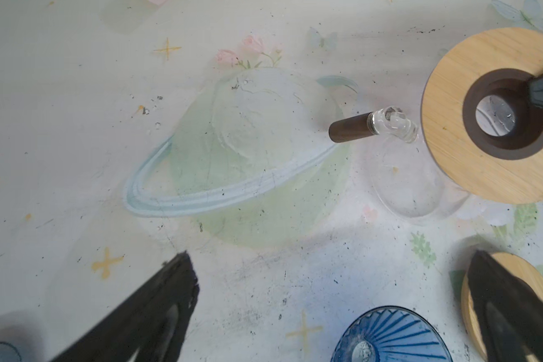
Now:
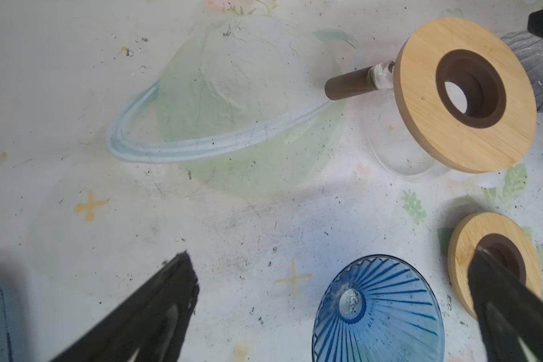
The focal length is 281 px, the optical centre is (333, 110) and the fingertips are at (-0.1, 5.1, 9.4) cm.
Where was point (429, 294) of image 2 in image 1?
[442, 347]
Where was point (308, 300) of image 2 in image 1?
[320, 355]
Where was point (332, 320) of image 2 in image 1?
out of view
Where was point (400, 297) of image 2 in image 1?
[414, 350]
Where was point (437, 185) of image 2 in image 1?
[446, 226]
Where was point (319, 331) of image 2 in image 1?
out of view
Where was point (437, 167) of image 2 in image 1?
[444, 207]
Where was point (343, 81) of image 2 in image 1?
[346, 125]
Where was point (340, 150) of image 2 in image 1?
[346, 194]
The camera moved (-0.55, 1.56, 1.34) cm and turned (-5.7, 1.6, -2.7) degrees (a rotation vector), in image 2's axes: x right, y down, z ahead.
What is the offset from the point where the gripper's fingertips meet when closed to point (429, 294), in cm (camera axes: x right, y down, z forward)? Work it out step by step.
Match in image 1: (442, 347)
Lens distortion: small, but non-square pixels can throw off triangulation
Depth by eye: about 20.7 cm
Right of the camera: about 7.1 cm
Down from the camera: about 12.7 cm
From the fingertips = (right, down, depth) - fingertips = (7.1, 12.7, 20.7) - (-0.1, 5.1, 9.4) = (7.2, 7.6, 11.3) cm
Between the fingers? no
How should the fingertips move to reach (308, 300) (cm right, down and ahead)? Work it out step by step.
Match in image 1: (320, 355)
Lens distortion: small
Without the rotation = (320, 355) rotated by (5.7, -1.6, 2.7) degrees = (303, 309)
Shift in y = 309 - 300 = 9 px, too small to triangulate
Depth by eye: about 25.6 cm
Right of the camera: about -2.2 cm
Down from the camera: about 16.2 cm
From the fingertips = (right, down, depth) - fingertips = (-2.2, 16.2, 25.6) - (-0.1, 5.1, 9.4) = (-2.1, 11.1, 16.2) cm
Between the fingers? no
